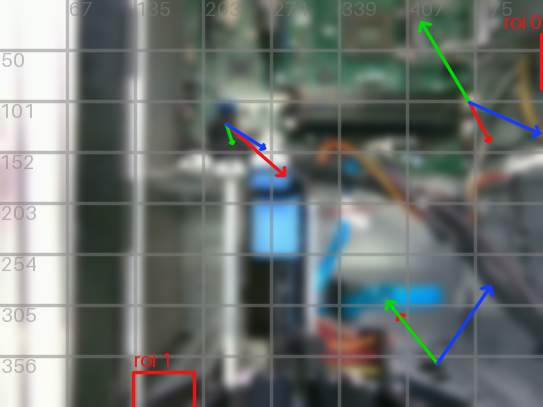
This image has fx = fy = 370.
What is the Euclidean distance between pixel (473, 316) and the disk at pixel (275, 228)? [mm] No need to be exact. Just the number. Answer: 244
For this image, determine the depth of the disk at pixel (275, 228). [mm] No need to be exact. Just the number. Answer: 166
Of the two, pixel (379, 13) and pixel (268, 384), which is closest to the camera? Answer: pixel (268, 384)
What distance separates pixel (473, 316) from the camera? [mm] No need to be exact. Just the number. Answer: 314
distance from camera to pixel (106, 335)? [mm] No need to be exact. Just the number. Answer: 149
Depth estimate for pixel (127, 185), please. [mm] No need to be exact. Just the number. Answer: 156
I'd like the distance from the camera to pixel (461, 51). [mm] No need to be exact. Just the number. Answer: 301
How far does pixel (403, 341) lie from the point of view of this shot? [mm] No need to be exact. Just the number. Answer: 314
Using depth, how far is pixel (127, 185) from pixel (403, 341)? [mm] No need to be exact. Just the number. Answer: 268
